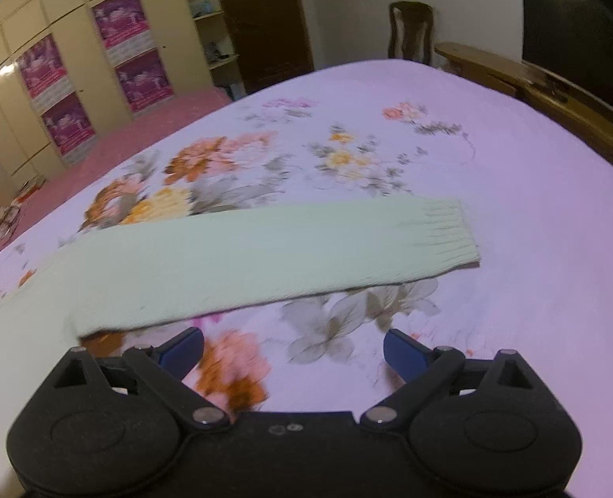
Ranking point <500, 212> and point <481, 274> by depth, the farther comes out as point <500, 212>.
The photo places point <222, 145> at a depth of 38.0cm.
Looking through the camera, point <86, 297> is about 23.0cm away.
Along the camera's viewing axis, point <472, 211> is 22.0cm out.
